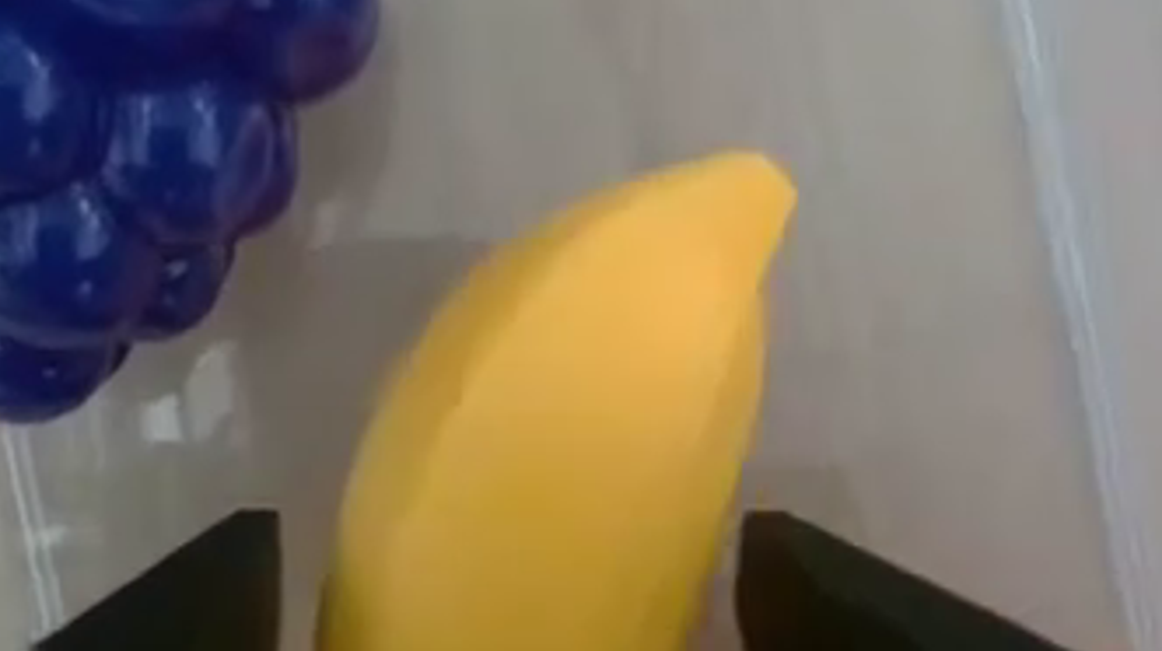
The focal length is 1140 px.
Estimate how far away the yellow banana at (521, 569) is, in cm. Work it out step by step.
Physical size ≈ 3.1 cm
Endpoints: (339, 551), (701, 588)
Size in pixels = √((701 − 339)² + (588 − 551)²) = 364 px
Depth = focal length × physical size ÷ size in pixels = 1140 × 3.1 ÷ 364 = 9.7 cm
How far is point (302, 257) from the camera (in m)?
0.12
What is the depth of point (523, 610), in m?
0.09
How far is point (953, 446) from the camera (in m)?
0.13
